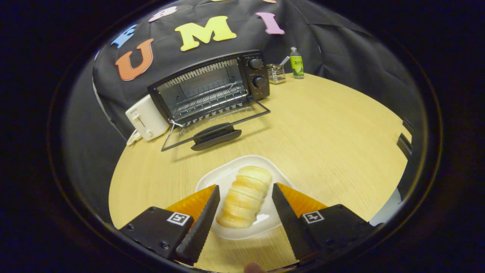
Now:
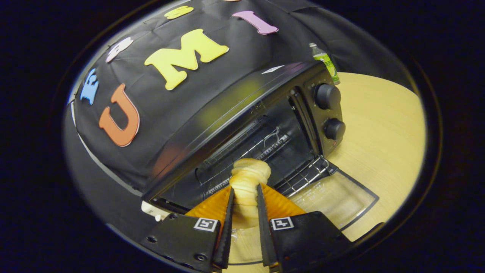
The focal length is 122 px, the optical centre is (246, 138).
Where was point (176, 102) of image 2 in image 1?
[182, 58]
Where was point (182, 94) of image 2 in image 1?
[188, 55]
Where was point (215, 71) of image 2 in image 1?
[218, 48]
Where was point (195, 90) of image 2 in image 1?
[199, 55]
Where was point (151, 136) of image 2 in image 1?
[152, 78]
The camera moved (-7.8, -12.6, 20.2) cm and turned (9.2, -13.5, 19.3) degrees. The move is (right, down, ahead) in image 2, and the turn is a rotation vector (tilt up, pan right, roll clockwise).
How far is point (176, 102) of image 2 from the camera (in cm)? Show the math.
Match in image 1: (182, 58)
Lens distortion: too large to triangulate
Depth ≈ 44.0 cm
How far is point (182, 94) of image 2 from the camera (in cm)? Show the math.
Match in image 1: (188, 55)
Lens distortion: too large to triangulate
Depth ≈ 43.9 cm
